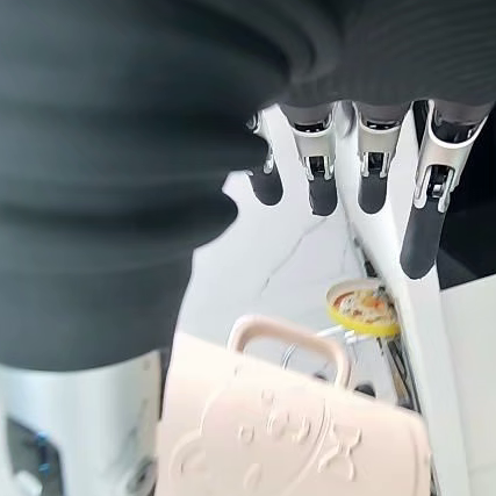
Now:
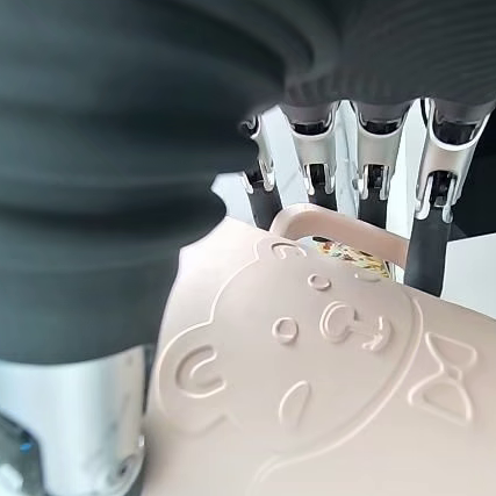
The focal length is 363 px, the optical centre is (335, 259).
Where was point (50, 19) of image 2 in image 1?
on the gripper
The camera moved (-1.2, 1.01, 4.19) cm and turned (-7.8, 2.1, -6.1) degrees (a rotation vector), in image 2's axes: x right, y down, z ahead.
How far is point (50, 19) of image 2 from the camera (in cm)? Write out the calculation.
In image 1: it moves with the camera, so can't triangulate
Estimated depth ≈ 3.7 cm
